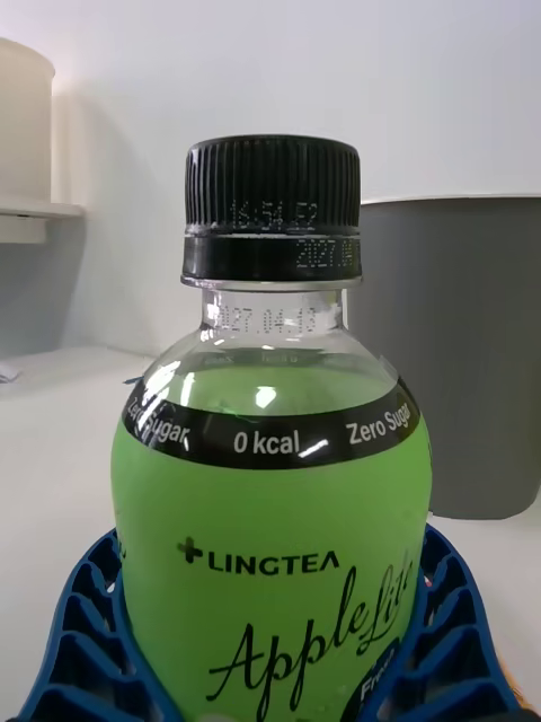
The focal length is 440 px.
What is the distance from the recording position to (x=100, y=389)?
61.1cm

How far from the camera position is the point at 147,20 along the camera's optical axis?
61.2cm

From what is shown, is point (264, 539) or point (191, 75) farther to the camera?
point (191, 75)

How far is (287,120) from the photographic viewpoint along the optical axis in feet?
1.709

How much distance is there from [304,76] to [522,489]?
47.6 cm

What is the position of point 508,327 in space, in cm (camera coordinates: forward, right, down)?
(28.1, 15.4, -2.2)

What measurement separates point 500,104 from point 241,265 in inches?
16.95

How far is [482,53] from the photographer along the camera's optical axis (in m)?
0.393

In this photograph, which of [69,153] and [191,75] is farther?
[69,153]

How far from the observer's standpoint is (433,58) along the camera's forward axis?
417mm

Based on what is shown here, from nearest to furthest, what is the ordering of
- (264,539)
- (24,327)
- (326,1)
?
(264,539), (326,1), (24,327)

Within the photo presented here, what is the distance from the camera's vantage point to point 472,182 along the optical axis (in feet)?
1.373

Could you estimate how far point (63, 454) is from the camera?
1.391 ft

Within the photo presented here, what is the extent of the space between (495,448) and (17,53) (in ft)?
2.819

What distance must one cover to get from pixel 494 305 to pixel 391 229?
0.268 feet

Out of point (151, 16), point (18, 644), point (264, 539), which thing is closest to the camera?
point (264, 539)

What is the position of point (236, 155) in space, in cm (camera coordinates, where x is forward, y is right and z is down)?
(8.2, -0.6, -3.9)

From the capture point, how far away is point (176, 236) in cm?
67.1

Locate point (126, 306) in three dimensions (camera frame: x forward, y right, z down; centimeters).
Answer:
(77.1, -24.8, -9.7)

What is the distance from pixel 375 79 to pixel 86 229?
1.796 ft

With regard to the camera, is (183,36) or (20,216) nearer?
(183,36)

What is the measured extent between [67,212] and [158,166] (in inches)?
8.67

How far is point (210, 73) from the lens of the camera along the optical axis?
571mm
